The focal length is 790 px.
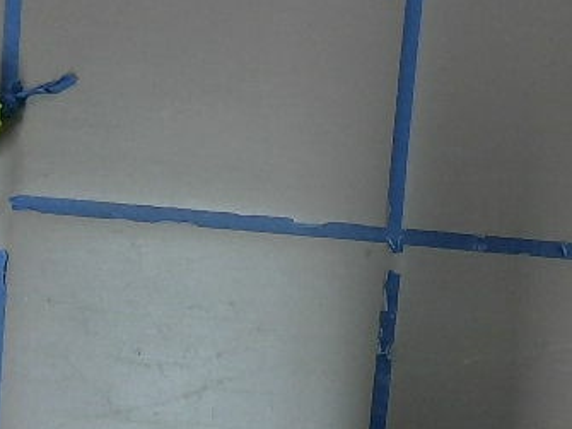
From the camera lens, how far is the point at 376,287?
484 mm

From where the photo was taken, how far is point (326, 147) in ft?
1.583

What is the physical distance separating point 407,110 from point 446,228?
0.076 metres

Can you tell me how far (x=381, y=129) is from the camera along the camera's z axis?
1.575ft

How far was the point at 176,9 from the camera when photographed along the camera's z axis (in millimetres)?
484

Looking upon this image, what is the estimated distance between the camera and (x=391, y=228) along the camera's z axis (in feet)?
1.581

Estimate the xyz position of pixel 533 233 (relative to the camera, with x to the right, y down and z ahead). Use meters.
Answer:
(0.152, 0.011, 0.477)

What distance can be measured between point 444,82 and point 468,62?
0.019 m

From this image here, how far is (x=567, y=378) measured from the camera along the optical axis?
0.480 m

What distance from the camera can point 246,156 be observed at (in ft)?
1.593

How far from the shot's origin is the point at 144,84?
0.487 meters

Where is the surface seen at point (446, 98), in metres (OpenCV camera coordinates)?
(0.098, -0.071, 0.477)

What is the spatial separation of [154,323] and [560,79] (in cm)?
29.0

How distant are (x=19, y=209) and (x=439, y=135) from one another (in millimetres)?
260

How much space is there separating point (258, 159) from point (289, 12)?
0.090 metres

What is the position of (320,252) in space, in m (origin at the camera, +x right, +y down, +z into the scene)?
(0.021, 0.023, 0.485)

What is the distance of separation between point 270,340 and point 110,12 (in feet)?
0.726

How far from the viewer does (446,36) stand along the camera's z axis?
47.6 centimetres
